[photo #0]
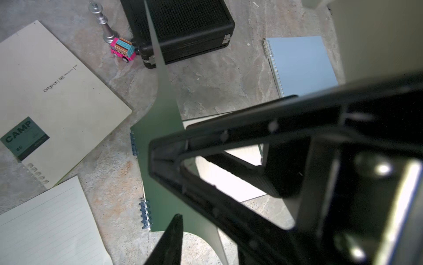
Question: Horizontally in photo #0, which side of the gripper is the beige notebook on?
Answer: Left

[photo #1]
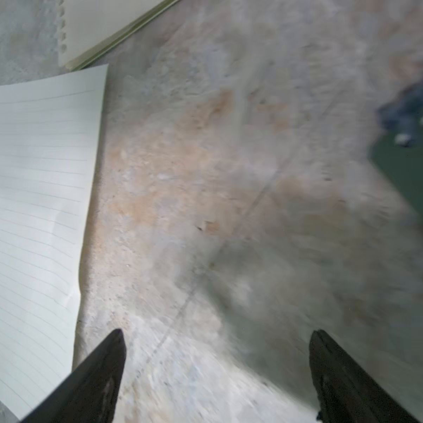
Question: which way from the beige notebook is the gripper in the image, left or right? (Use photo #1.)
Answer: Right

